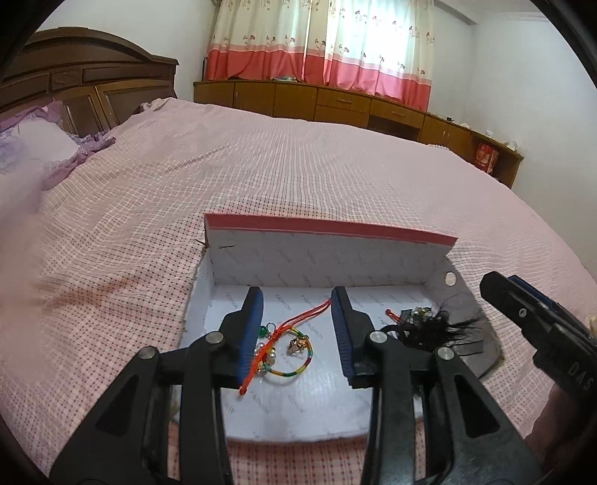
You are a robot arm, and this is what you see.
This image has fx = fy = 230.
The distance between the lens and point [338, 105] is 1.797 m.
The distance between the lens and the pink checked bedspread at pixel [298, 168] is 0.504 m.
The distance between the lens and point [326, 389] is 0.154 m.
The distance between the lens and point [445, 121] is 1.723 m.
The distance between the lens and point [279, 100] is 1.754 m.
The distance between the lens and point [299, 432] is 0.121 m.
